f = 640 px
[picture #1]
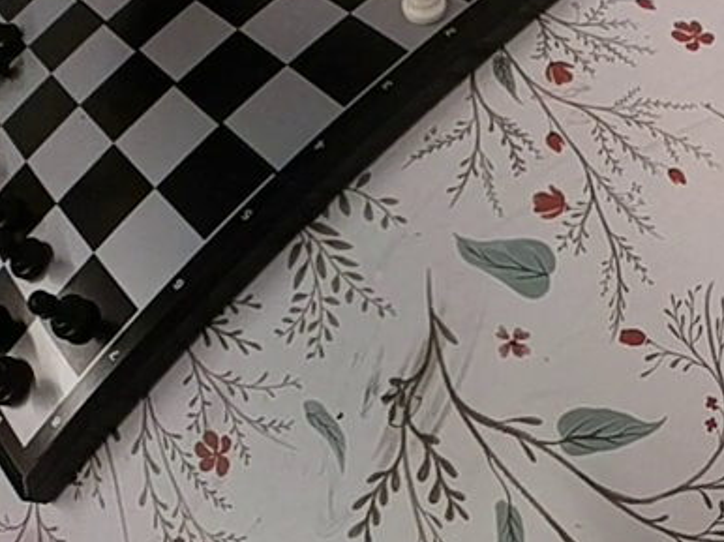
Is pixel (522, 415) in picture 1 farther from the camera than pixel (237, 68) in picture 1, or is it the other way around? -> pixel (237, 68) in picture 1
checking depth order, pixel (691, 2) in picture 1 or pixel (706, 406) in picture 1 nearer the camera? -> pixel (706, 406) in picture 1
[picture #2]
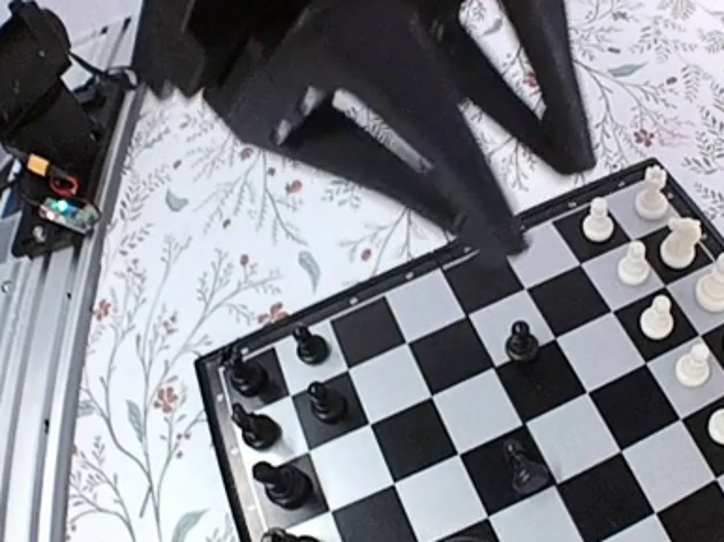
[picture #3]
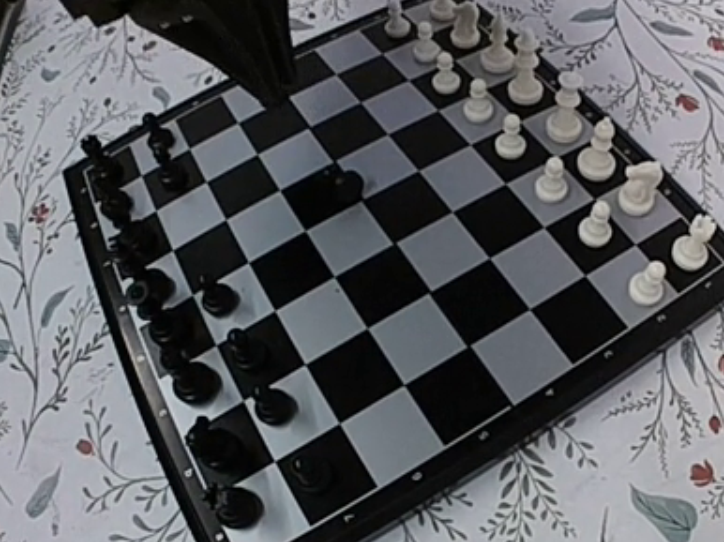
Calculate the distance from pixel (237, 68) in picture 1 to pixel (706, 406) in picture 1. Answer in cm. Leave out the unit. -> 20.1
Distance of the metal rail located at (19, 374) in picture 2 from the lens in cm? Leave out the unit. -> 39.1
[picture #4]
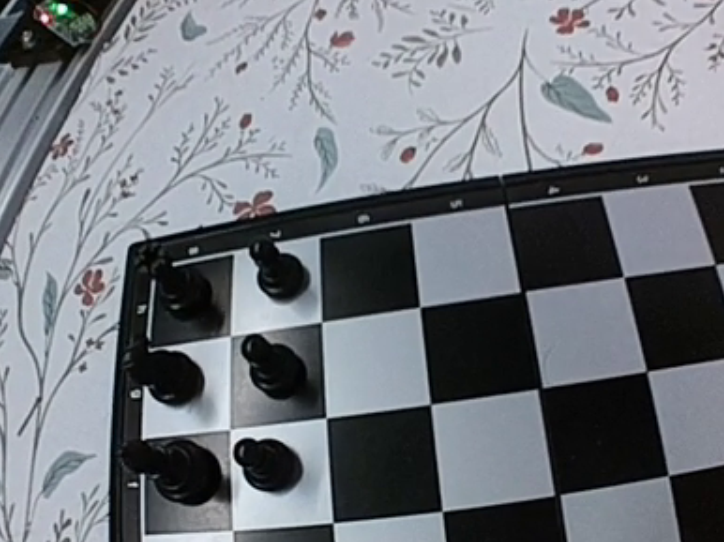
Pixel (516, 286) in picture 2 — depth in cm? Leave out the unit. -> 31.2
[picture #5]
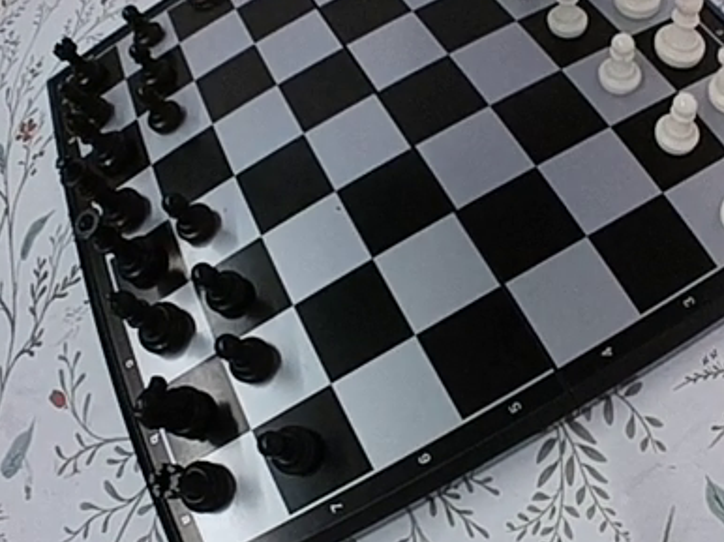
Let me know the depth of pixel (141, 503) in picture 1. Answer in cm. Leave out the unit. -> 19.8
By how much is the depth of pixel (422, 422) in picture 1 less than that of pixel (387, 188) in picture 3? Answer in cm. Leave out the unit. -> 13.1
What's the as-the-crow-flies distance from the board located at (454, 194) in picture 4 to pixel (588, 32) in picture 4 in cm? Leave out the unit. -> 11.5
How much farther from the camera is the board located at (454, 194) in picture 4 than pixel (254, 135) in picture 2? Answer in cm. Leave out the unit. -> 5.5
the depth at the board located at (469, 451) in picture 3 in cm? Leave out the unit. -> 24.6
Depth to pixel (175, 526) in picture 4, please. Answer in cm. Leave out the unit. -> 18.2
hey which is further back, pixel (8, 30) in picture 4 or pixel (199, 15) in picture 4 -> pixel (8, 30) in picture 4
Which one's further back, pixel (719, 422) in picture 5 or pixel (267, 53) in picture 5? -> pixel (267, 53) in picture 5
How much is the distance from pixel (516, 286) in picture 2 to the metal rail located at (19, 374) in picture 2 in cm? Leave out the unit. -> 32.6
